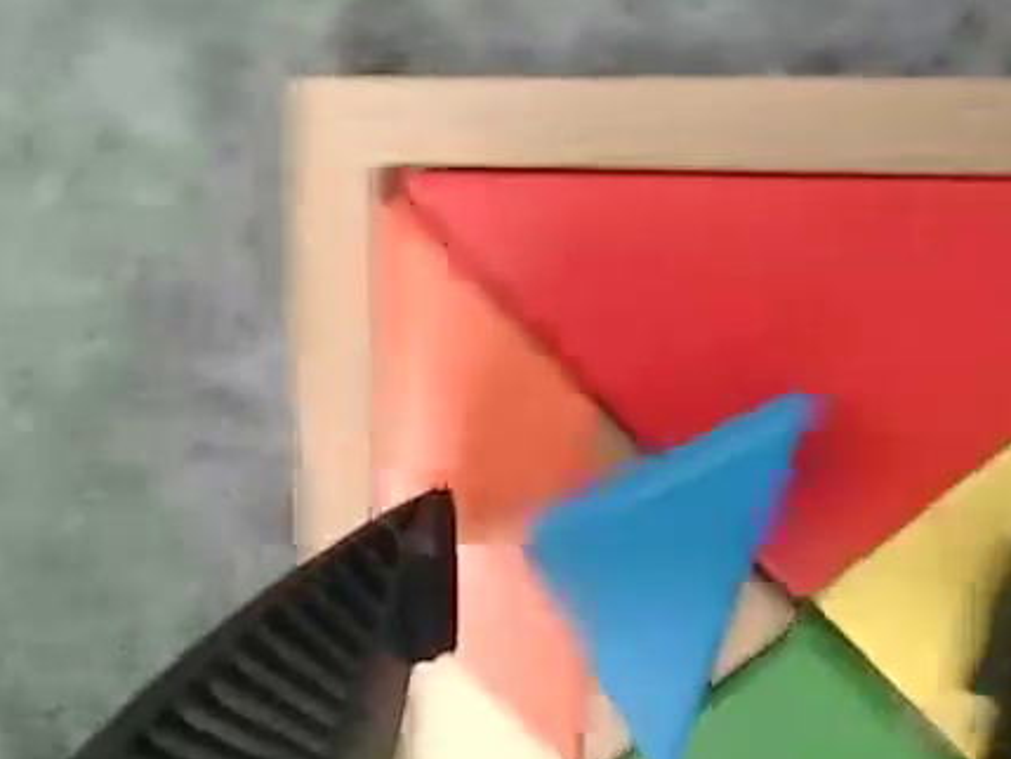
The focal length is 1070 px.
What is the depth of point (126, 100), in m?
0.137
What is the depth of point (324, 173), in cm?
12.5
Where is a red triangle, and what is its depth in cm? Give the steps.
Location: (950, 309)
Edge pixels: (835, 577), (843, 178)
Apparent span = sqrt((843 - 835)^2 + (577 - 178)^2) = 399 px
Physical span ≈ 4.6 cm
Depth = focal length * physical span / apparent span = 1070 * 4.6 / 399 = 12.3 cm
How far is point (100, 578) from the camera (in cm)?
15.6
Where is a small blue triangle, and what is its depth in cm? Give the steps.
Location: (646, 555)
Edge pixels: (545, 514), (736, 588)
Apparent span = sqrt((736 - 545)^2 + (588 - 514)^2) = 205 px
Physical span ≈ 2.3 cm
Depth = focal length * physical span / apparent span = 1070 * 2.3 / 205 = 12.0 cm
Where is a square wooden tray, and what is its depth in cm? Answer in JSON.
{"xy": [359, 130], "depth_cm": 12.3}
